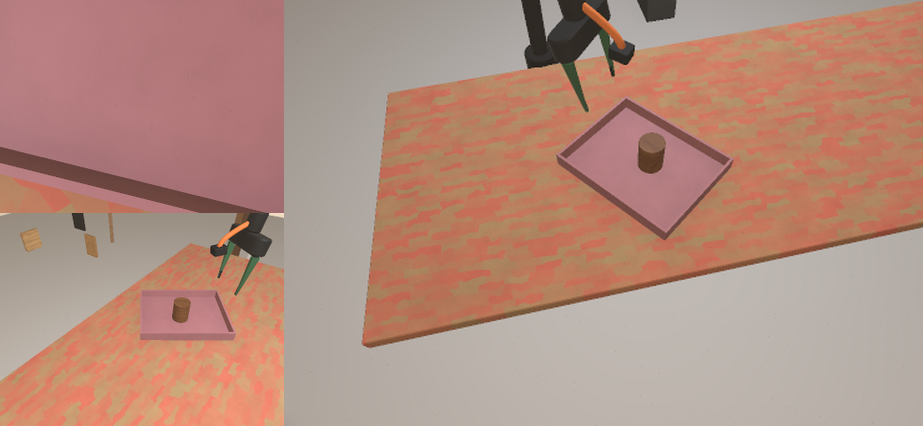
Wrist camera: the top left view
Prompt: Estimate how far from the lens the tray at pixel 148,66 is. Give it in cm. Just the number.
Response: 24.2

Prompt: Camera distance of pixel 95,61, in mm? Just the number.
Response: 240

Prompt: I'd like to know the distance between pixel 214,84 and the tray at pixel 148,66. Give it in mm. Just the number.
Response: 39

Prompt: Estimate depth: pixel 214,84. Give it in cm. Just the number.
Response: 24.4

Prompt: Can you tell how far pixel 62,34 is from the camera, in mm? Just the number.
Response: 238

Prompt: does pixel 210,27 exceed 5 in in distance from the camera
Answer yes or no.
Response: Yes.

